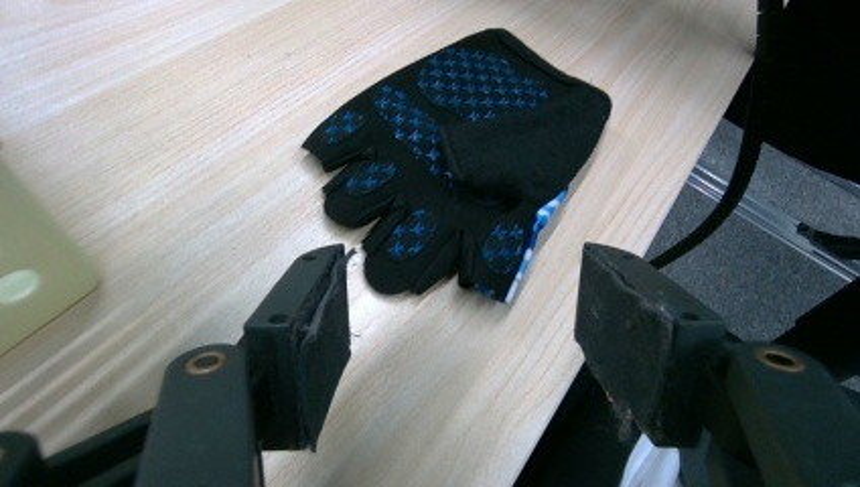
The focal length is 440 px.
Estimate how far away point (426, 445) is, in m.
0.118
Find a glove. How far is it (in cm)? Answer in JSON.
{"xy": [461, 143], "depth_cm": 15.7}
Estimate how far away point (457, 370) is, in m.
0.130
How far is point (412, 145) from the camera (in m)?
0.159
